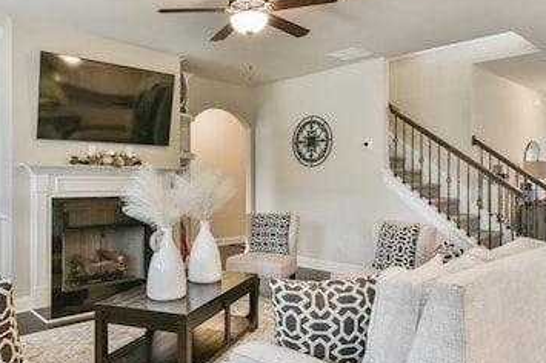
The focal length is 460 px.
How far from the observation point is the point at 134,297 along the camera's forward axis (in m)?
2.83

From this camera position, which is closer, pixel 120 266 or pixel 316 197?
pixel 120 266

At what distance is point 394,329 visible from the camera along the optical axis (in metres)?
1.39

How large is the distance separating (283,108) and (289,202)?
1.42m

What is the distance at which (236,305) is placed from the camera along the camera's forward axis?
168 inches

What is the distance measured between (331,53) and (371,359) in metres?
4.52

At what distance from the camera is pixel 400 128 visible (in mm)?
6982

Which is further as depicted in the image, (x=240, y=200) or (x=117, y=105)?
(x=240, y=200)

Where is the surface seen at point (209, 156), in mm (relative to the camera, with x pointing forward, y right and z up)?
(8440, -1200, 470)

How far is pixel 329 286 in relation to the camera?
1.63 m

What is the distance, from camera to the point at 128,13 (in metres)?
3.93

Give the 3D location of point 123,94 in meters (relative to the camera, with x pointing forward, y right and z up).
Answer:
(4.74, -1.60, 0.92)

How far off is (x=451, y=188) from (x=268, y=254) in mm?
3145

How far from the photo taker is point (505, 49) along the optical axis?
5.90m

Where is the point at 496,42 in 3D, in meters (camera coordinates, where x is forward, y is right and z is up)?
(5.99, 2.78, 1.75)

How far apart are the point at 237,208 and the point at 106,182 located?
163 inches

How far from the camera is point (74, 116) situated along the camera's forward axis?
4.40 metres

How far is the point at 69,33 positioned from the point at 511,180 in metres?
6.02

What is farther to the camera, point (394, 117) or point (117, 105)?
point (394, 117)

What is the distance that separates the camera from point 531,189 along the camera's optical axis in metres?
5.74

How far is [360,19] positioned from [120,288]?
3.54 m

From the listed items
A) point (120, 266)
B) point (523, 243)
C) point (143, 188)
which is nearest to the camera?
point (523, 243)

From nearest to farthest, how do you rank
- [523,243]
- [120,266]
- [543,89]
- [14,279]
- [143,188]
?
[523,243]
[143,188]
[14,279]
[120,266]
[543,89]
